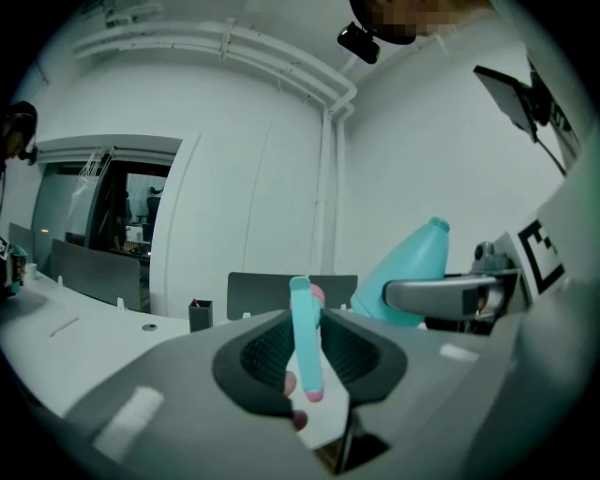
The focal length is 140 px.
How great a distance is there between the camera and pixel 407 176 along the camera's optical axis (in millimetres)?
867

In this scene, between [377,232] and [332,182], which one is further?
[332,182]

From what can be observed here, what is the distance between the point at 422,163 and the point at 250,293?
54.38 inches

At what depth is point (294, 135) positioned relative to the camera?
108.7 centimetres

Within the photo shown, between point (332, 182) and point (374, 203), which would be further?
point (332, 182)

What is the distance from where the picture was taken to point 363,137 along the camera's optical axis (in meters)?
1.267

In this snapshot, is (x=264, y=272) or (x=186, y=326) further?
(x=264, y=272)

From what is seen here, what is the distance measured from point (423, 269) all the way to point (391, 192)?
1.102m

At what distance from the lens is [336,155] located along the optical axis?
1.290 metres

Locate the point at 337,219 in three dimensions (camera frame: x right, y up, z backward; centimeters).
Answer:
(29.4, 16.4, -117.3)

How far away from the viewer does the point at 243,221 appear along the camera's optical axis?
2.808 feet

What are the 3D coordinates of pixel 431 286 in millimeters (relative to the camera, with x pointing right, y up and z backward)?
(97, -36, -81)

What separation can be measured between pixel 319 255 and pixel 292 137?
1.027m

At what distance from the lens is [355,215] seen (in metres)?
1.208

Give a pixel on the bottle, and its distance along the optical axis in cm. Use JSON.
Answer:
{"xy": [412, 272], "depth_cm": 11.0}

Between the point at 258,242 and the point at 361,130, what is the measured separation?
63.48 inches

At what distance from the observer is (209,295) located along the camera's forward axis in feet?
2.369

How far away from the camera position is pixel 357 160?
4.229 ft
